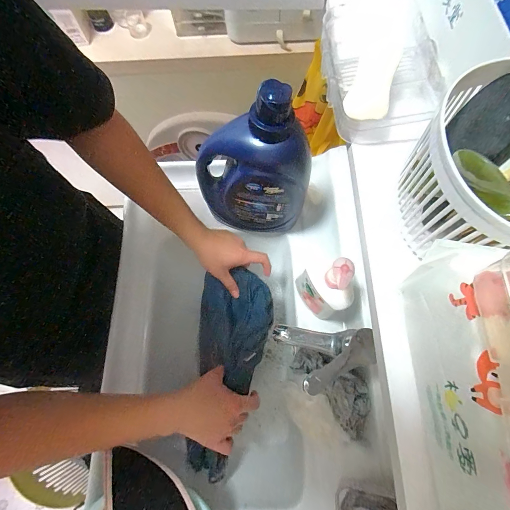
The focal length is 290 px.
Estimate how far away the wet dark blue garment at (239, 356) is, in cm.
51.2
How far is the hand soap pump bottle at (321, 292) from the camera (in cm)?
48.8
